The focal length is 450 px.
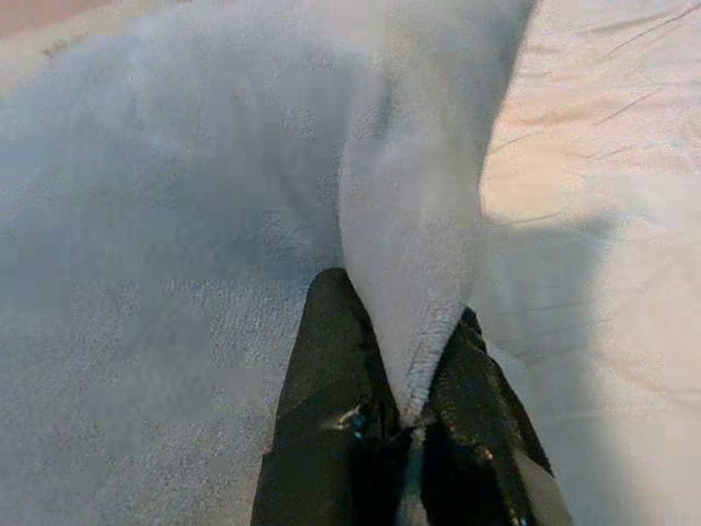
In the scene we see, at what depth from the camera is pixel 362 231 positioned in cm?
8.0

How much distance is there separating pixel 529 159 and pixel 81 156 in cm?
40.2

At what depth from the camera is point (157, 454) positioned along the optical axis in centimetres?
8.3

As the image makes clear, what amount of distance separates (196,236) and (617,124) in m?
0.423

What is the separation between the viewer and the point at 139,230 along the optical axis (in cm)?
10.4

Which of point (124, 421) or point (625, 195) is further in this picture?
point (625, 195)

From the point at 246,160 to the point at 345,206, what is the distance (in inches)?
1.28

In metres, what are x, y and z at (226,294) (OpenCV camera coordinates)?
(-0.028, 0.008, 0.099)

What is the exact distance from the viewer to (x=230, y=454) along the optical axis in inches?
3.19

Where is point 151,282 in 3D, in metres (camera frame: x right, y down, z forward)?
(-0.045, 0.005, 0.100)

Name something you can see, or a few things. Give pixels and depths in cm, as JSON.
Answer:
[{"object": "grey pillow", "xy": [165, 197], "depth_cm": 10.6}]

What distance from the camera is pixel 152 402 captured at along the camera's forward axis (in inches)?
3.48

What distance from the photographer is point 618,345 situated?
9.74 inches

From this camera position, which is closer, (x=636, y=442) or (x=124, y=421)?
(x=124, y=421)

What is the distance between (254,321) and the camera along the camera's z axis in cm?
9.6

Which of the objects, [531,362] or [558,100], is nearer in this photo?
[531,362]

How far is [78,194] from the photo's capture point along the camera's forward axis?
109 millimetres

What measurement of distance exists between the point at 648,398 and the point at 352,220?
8.51 inches
